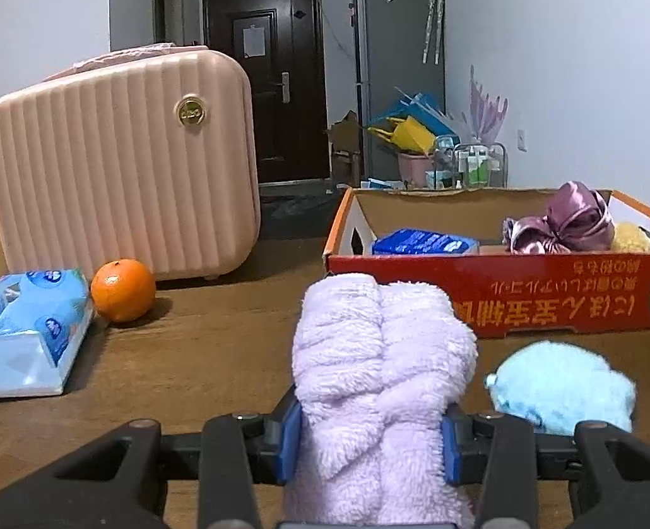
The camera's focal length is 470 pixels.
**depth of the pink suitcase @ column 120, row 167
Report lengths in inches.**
Depth: 16.9 inches.

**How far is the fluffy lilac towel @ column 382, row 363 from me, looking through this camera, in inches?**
5.2 inches or so.

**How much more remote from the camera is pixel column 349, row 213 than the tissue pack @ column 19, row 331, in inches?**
That's about 6.8 inches.

